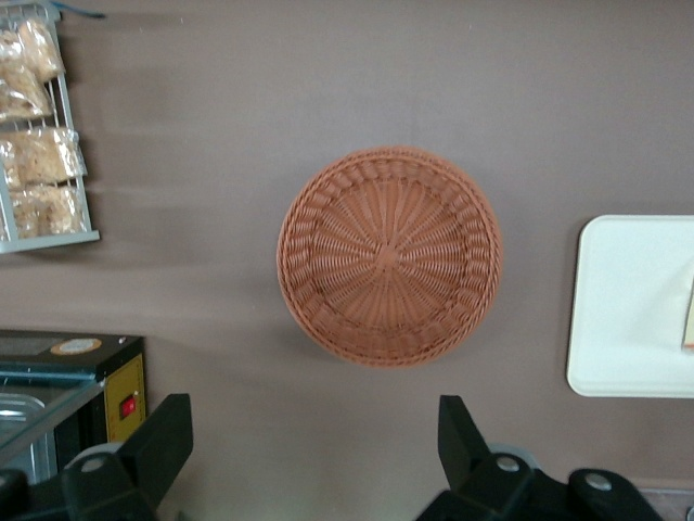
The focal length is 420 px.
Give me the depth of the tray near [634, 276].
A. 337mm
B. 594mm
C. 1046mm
B
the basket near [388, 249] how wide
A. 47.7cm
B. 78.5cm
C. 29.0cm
C
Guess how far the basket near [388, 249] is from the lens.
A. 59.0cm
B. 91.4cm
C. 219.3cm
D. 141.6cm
A
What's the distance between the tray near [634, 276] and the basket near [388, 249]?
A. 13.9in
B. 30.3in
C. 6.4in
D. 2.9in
A
